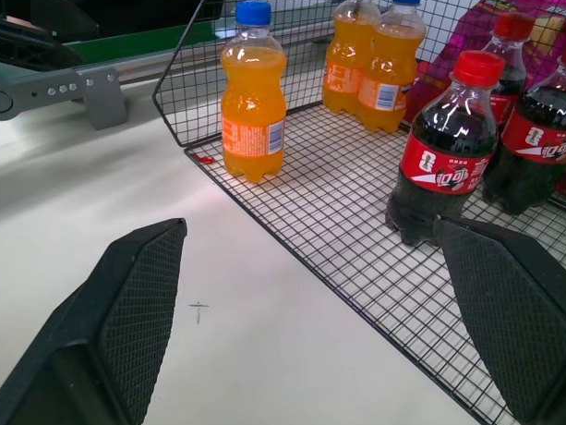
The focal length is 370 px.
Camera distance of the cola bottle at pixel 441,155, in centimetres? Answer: about 26.3 centimeters
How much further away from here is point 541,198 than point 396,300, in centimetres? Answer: about 6.9 centimeters
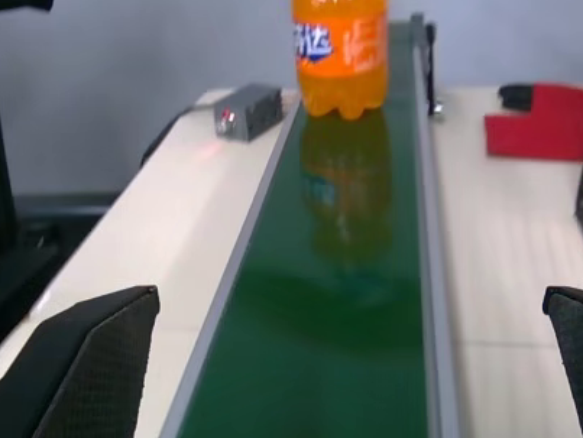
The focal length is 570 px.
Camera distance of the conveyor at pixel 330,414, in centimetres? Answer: about 17.7 centimeters
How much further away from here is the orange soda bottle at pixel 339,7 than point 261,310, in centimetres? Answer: about 15.7 centimeters
